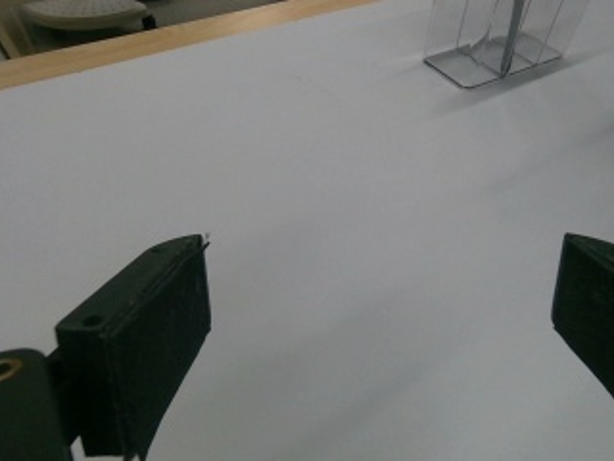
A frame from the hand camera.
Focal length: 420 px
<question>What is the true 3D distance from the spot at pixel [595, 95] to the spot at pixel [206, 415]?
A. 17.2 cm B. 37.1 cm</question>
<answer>B.</answer>
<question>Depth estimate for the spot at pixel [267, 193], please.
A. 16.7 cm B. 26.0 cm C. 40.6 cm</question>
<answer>B.</answer>
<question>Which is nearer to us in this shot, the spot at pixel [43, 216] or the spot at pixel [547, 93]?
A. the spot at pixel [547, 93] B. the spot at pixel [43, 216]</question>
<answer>B.</answer>
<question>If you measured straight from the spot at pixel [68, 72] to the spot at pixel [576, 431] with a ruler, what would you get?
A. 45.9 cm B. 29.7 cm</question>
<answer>A.</answer>
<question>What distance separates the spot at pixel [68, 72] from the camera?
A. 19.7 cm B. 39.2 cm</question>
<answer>B.</answer>
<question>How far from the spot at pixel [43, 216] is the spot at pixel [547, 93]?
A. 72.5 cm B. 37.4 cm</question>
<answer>B.</answer>
